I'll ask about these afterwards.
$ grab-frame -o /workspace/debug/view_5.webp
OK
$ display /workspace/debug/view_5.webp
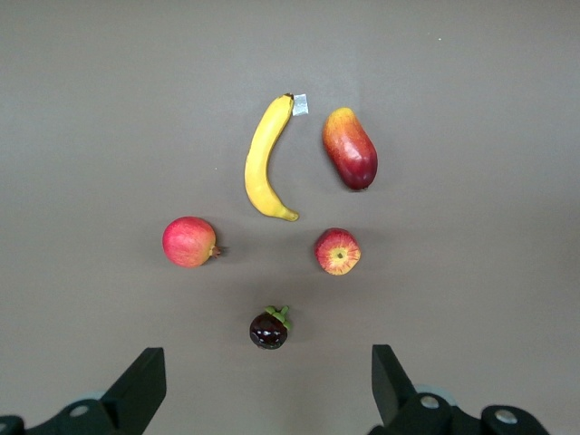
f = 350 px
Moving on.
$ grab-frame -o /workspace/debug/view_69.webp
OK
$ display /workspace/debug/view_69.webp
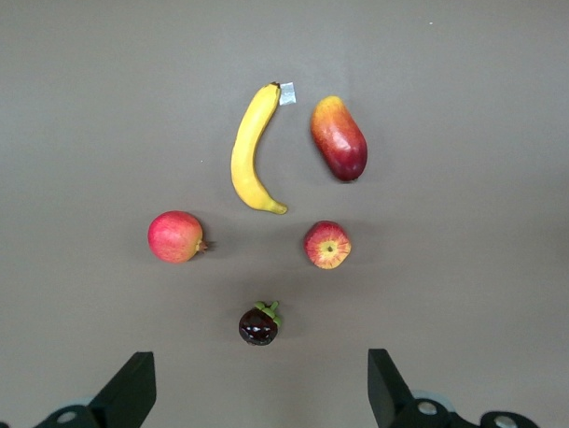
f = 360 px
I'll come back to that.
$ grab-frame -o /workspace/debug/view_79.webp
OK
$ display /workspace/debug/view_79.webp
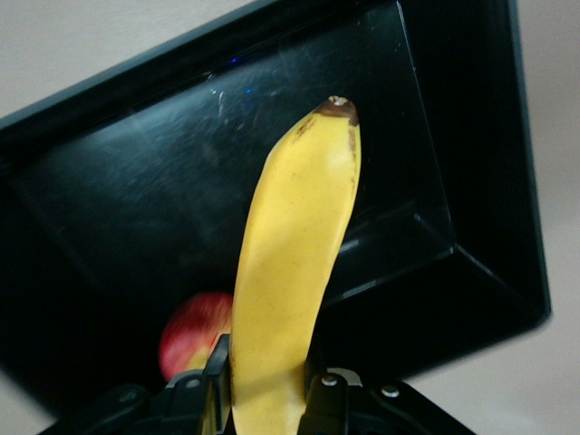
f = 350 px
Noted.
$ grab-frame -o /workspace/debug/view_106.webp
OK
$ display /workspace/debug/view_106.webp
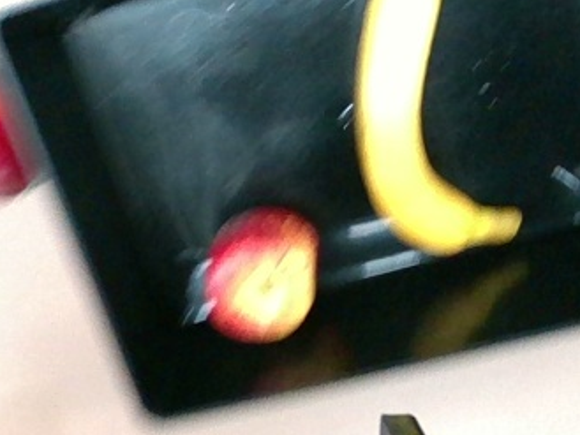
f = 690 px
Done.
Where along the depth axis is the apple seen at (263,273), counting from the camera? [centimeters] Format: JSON {"value_cm": 40}
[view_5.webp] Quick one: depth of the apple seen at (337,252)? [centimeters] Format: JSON {"value_cm": 51}
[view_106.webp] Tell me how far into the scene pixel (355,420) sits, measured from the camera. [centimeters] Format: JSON {"value_cm": 52}
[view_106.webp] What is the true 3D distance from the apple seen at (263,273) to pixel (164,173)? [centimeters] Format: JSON {"value_cm": 10}
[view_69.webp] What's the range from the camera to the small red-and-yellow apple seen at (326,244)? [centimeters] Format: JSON {"value_cm": 51}
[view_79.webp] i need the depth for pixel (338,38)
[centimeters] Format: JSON {"value_cm": 24}
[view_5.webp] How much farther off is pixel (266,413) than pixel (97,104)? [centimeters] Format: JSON {"value_cm": 9}
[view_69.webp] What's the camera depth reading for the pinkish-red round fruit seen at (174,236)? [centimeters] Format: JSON {"value_cm": 51}
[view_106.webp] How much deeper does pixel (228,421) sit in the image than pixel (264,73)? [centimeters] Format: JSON {"value_cm": 10}
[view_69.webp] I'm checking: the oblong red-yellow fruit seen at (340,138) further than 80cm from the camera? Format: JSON {"value": false}
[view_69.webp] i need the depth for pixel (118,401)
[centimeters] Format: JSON {"value_cm": 12}
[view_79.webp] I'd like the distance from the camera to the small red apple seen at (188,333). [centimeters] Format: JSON {"value_cm": 26}
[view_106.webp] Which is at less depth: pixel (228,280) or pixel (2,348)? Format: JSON {"value": "pixel (228,280)"}
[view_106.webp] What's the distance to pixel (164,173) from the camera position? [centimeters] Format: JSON {"value_cm": 44}
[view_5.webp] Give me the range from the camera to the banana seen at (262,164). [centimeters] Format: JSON {"value_cm": 52}
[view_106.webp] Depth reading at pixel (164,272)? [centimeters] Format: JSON {"value_cm": 46}
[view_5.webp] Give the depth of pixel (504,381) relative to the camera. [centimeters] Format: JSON {"value_cm": 61}
